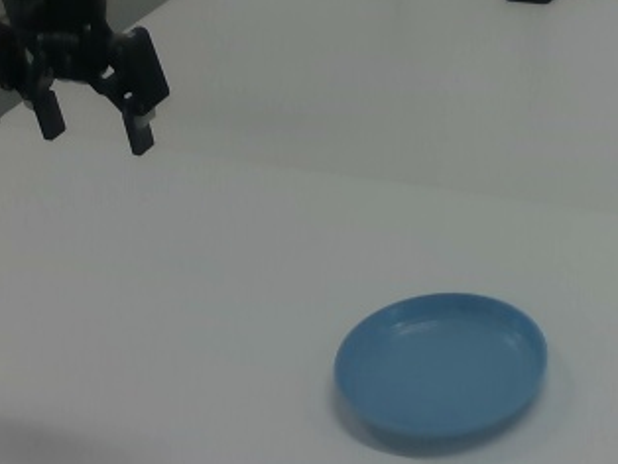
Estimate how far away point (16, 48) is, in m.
0.96
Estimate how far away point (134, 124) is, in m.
0.94
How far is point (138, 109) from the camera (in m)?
0.93
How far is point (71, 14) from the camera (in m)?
0.89
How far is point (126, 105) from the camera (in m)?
0.92
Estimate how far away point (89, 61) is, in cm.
91.8
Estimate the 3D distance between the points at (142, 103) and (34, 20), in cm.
9.9
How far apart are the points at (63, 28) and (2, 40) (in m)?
0.09
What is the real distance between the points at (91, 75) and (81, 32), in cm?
3.4
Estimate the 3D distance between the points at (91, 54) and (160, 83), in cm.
5.6
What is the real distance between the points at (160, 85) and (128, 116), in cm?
3.7
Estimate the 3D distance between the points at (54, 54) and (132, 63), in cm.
7.7
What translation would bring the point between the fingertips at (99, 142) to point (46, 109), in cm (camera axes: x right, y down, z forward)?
-4.4, -2.8, 0.2
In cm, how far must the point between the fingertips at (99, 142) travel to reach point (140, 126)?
6.1
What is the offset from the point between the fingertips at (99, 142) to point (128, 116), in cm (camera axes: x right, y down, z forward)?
3.4, -1.6, -4.9
